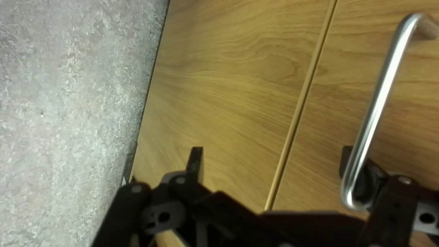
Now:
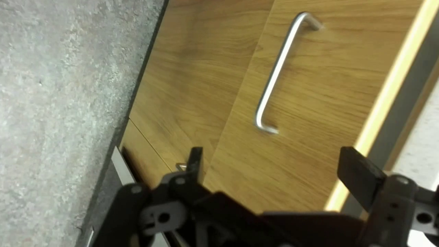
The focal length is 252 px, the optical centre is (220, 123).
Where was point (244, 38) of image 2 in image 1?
[245, 36]
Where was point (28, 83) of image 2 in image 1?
[30, 115]
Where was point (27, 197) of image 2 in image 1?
[41, 236]
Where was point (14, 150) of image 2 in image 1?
[22, 187]
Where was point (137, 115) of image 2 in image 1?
[143, 140]
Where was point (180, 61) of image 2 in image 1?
[179, 75]
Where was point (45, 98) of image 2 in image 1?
[49, 129]
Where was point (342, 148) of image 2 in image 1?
on the gripper
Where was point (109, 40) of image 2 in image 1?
[110, 60]
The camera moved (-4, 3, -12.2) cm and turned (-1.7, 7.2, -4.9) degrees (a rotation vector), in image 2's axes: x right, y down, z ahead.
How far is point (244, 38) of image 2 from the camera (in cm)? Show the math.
In image 1: (245, 36)
Lens distortion: small
Corrected for the turn = (245, 36) rotated by (1.7, -7.2, 4.9) degrees = (221, 29)
Shift in x = 221 - 244 = -23 px
Pixels from centre = 221 - 220 = 1 px
Depth = (focal length * move right - pixels from centre * move ahead) / shift = (252 * (-4) - 1 * (-12.2)) / (-23) = (-1008 - (-12.2)) / (-23) = -995.8 / (-23) = 43.3 cm
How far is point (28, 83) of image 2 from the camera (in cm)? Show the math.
In image 1: (30, 115)
Lens distortion: small
Corrected for the turn = (30, 115) rotated by (1.7, -7.2, 4.9) degrees = (-24, 87)
Shift in x = -24 - 28 = -52 px
Pixels from centre = -24 - 220 = -244 px
Depth = (focal length * move right - pixels from centre * move ahead) / shift = (252 * (-4) - (-244) * (-12.2)) / (-52) = (-1008 - 2976.8) / (-52) = -3984.8 / (-52) = 76.6 cm
